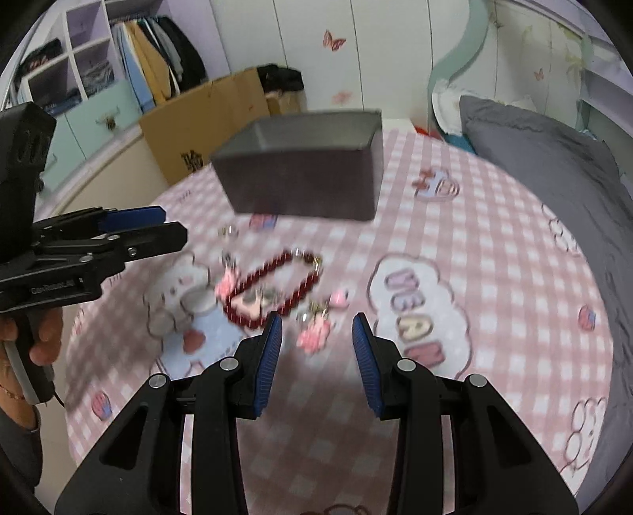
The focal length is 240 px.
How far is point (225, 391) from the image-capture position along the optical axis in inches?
2.39

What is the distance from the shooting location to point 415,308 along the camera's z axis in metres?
0.138

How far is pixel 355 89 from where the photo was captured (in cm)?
109.2

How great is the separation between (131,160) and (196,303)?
0.955 m

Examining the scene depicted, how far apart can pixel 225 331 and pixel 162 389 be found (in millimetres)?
97

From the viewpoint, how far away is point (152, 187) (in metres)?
0.860

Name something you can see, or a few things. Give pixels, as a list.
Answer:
- small silver ring [230,232]
- dark red bead bracelet [273,289]

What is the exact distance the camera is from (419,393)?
0.199 ft

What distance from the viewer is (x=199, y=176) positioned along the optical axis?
0.324m

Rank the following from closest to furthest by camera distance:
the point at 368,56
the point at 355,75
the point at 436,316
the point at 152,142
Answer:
the point at 436,316 < the point at 152,142 < the point at 368,56 < the point at 355,75

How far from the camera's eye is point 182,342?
0.149 metres

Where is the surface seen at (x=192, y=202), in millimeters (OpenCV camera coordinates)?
(-155, -71, 275)

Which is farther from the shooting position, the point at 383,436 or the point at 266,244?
the point at 266,244

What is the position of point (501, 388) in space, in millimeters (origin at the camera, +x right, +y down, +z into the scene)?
(103, 72, 92)

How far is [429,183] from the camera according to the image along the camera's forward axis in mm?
217

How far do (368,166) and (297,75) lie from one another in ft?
3.908

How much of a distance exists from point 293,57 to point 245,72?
495mm

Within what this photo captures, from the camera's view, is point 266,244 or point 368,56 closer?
point 266,244
